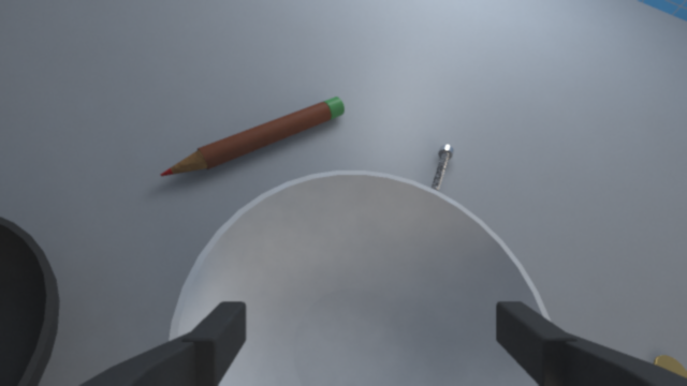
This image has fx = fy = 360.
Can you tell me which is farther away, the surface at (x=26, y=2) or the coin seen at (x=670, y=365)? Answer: surface at (x=26, y=2)
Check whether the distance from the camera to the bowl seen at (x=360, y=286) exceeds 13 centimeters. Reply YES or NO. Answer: YES.
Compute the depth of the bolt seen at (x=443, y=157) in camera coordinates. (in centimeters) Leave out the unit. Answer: 28.3
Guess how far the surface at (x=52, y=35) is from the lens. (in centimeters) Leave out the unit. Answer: 30.6
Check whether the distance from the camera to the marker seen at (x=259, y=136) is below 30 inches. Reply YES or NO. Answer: YES.
